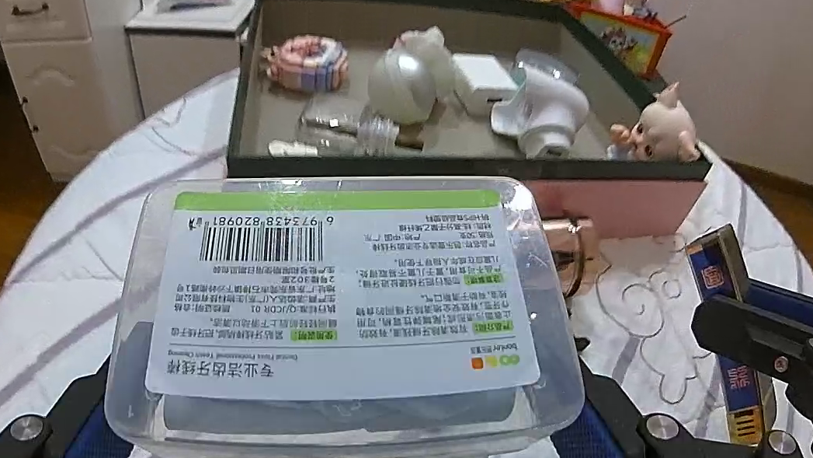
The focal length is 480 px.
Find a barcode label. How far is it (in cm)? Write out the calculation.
Position in the image: (224, 242)
Endpoints: (201, 244), (323, 244)
Span in pixels = 323 - 201 = 122 px
Real span ~ 2.5 cm
Distance from the camera = focal length * real span / span in pixels = 480 * 2.5 / 122 = 9.8 cm
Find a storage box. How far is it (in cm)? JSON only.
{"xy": [629, 197], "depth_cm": 23.3}
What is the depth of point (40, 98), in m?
1.037
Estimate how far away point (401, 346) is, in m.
0.082
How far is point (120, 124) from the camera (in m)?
1.143
